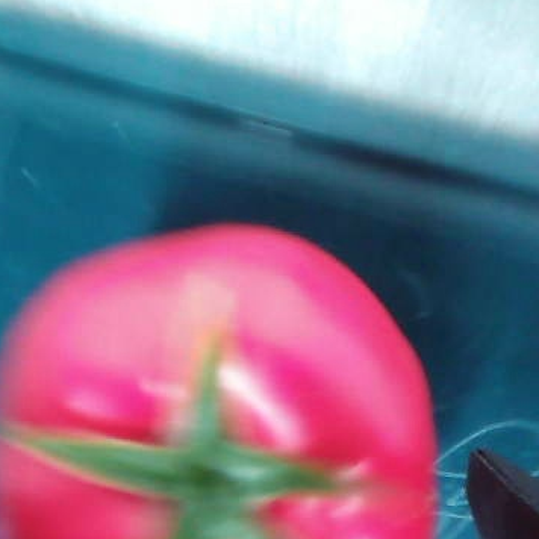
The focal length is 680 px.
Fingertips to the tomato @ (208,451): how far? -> 2.8 cm from the fingertips.
